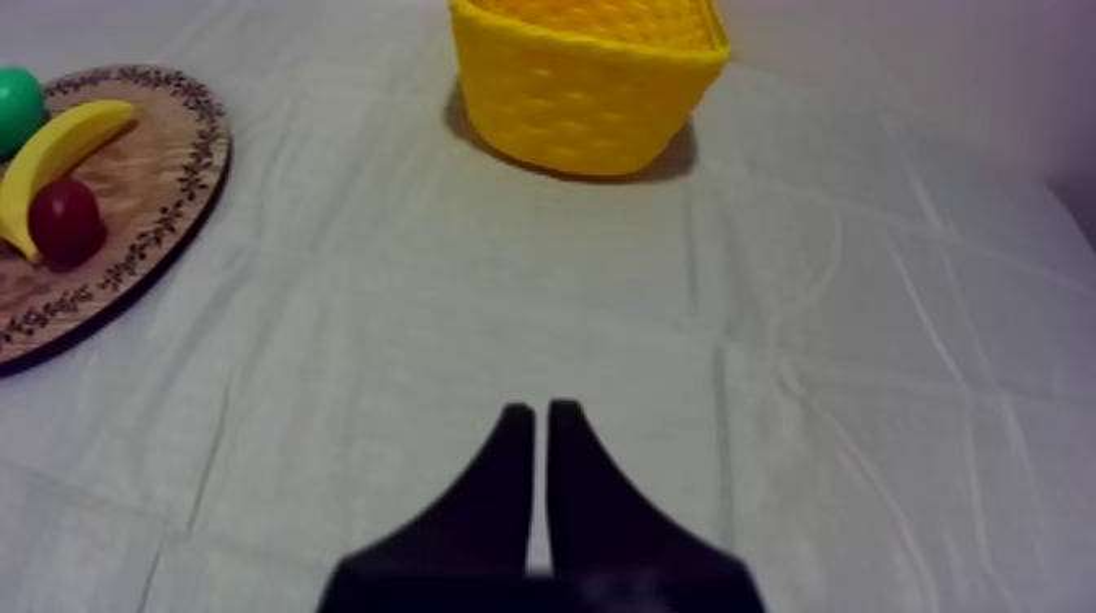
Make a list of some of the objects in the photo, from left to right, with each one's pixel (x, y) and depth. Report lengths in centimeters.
1. dark red fruit: [66, 224], 27.2 cm
2. yellow banana: [75, 132], 32.7 cm
3. round wooden tray: [155, 183], 33.9 cm
4. yellow basket: [587, 87], 35.5 cm

